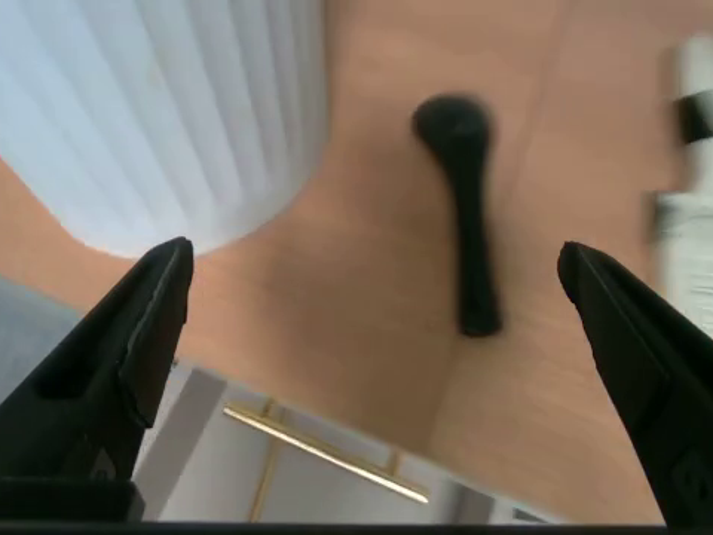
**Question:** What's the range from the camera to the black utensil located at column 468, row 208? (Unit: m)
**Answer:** 0.256 m.

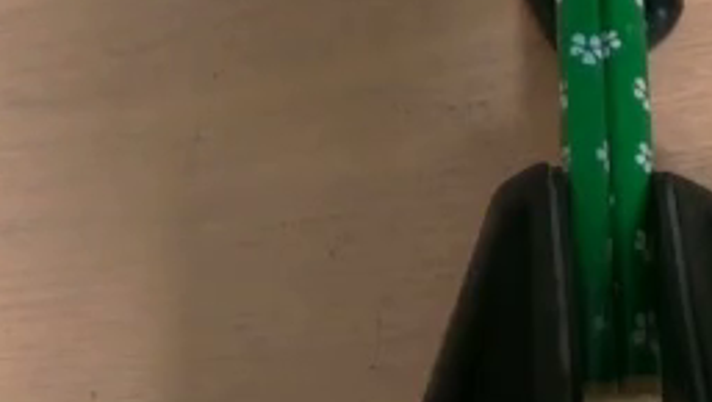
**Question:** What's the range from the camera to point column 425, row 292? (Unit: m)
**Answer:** 0.157 m.

